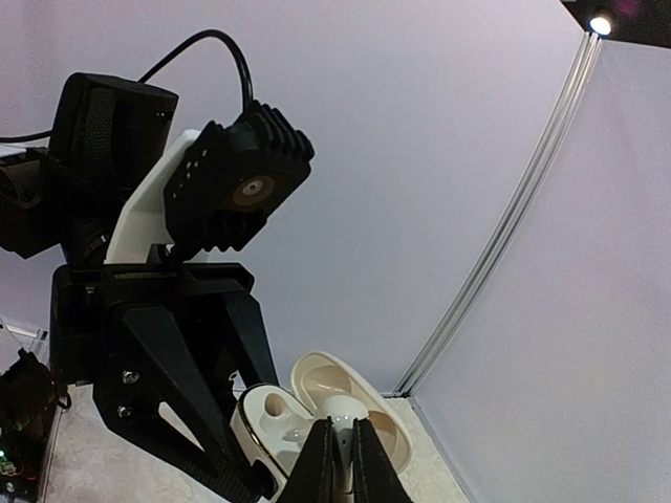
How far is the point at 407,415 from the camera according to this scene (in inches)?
28.91

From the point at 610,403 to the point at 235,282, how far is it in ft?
1.946

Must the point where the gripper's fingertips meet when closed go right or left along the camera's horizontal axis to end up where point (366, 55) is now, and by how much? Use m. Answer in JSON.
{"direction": "right", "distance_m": 0.041}

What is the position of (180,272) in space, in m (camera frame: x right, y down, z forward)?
(-0.069, 0.010, 0.147)

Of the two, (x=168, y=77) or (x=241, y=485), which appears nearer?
(x=241, y=485)

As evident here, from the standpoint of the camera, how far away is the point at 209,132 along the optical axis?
0.104 m

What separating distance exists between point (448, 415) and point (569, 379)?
29.8cm

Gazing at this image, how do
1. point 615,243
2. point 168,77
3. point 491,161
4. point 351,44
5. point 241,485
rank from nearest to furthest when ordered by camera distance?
point 241,485
point 168,77
point 351,44
point 615,243
point 491,161

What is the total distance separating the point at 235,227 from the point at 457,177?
0.566 metres

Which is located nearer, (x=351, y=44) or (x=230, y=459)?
(x=230, y=459)

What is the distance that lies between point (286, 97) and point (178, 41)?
16.8 cm

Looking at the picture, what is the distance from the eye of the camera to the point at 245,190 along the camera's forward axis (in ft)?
0.367

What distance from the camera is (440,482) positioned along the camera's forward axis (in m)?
0.571

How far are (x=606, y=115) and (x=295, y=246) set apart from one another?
64.5 centimetres

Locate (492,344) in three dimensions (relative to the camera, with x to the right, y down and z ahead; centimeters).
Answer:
(31.7, 19.2, 66.7)

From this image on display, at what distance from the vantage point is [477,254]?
0.724 metres

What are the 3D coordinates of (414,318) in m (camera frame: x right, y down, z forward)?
(0.166, 0.145, 0.743)

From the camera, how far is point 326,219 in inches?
22.33

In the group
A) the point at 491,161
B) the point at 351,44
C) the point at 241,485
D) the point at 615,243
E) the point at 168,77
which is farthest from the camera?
the point at 491,161

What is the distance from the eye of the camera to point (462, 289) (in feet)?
2.460

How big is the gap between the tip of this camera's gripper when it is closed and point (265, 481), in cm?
3.0

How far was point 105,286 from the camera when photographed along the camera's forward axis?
11.3 cm

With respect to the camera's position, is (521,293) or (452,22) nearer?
(452,22)

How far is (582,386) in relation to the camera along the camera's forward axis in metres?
0.473

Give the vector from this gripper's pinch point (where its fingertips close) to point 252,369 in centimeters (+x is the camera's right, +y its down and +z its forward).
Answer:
(-3.4, -0.7, 3.7)

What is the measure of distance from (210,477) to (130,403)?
0.144ft

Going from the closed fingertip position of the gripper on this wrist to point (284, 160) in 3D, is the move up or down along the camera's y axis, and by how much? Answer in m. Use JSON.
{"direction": "up", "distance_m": 0.080}
